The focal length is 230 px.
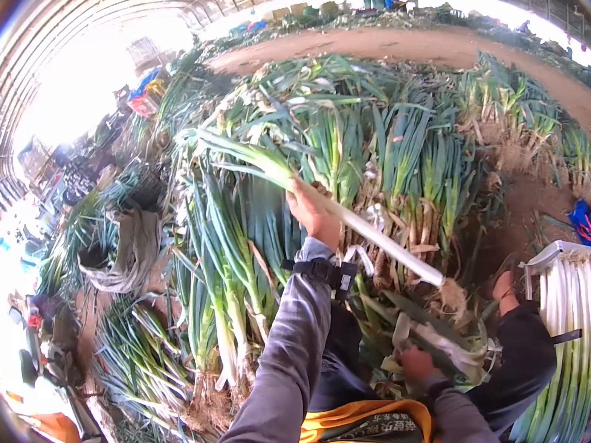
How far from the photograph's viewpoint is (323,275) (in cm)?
37.4

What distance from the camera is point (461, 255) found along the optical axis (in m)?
0.71

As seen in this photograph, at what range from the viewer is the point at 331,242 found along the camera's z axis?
40.4 centimetres

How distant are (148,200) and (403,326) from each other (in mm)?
1762

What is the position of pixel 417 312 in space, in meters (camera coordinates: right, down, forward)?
(0.393, 0.299, 0.636)

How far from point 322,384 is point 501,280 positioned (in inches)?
28.66

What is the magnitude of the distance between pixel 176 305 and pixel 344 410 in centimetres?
100.5

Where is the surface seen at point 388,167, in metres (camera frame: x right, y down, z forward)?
(0.396, -0.231, 0.916)

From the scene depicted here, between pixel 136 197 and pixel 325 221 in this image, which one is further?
pixel 136 197

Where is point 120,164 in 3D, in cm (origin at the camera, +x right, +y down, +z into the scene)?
(-232.7, -74.0, 234.5)

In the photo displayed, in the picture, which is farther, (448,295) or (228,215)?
(228,215)

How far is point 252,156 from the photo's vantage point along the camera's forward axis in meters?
0.54

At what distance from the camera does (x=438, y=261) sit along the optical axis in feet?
2.31

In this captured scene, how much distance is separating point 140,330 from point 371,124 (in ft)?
5.65

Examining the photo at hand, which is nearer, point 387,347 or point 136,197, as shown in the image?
point 387,347

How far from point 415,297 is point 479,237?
0.39 metres

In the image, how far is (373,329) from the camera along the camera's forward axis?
26.13 inches

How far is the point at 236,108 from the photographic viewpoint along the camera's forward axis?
1.17 meters

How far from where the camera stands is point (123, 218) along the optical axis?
1115mm

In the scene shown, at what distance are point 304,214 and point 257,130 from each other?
2.766 ft

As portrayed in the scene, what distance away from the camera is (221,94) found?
1.80m

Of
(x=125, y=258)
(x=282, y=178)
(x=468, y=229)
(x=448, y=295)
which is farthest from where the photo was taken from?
(x=125, y=258)

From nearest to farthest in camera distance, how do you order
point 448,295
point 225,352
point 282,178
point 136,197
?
point 448,295
point 282,178
point 225,352
point 136,197
